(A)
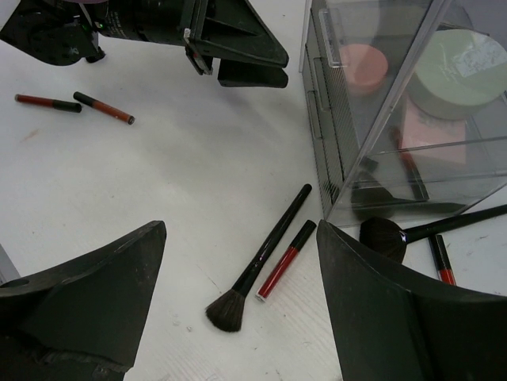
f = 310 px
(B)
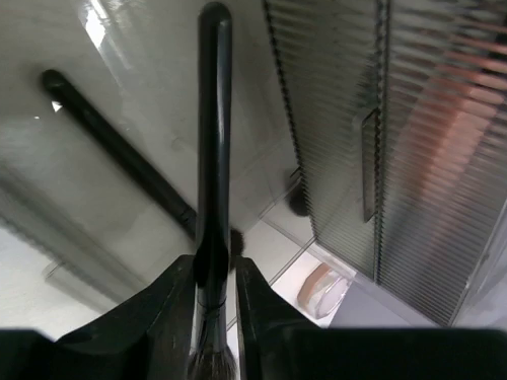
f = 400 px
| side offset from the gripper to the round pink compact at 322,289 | 0.113 metres to the right |
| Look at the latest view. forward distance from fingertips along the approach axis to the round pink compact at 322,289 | 0.144 metres |
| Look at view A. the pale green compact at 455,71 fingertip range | 0.236 metres |
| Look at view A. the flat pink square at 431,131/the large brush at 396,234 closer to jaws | the flat pink square |
